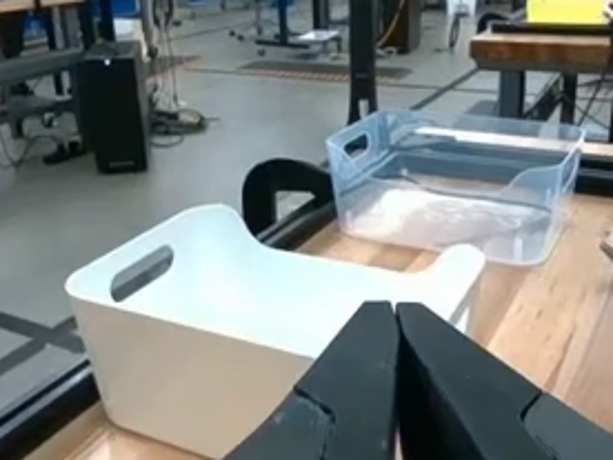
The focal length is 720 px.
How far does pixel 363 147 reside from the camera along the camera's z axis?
0.674 m

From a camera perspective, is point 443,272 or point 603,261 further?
point 603,261

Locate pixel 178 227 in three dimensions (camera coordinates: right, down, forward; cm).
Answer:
(-8.1, -0.2, 46.6)

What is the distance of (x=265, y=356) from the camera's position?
0.324 metres

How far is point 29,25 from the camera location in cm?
406.5

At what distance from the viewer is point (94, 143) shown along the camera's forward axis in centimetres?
369.7

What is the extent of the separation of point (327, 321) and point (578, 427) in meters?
0.393

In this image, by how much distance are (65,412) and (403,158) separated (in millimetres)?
474

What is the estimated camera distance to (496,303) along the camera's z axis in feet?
1.654

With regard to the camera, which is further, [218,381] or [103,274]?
[103,274]

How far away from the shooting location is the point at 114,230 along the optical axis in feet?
9.661

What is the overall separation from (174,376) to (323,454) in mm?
309

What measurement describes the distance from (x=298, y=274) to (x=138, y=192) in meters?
3.009

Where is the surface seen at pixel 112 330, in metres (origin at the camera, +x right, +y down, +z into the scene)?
(-0.097, 0.050, 0.367)

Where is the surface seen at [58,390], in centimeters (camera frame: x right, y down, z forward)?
(-13.8, 8.9, 40.8)

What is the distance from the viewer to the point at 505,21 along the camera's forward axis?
1.816 metres

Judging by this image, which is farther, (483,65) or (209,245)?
(483,65)

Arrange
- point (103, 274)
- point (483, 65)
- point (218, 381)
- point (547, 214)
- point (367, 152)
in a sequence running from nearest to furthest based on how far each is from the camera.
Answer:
point (218, 381) → point (103, 274) → point (547, 214) → point (367, 152) → point (483, 65)

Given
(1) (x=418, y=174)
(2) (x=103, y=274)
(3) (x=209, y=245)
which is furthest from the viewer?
(1) (x=418, y=174)

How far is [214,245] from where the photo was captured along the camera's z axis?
0.479m

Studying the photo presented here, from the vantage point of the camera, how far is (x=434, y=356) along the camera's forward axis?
85 millimetres

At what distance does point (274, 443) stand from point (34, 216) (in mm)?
3269

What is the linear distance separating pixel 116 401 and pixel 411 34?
16.983 feet
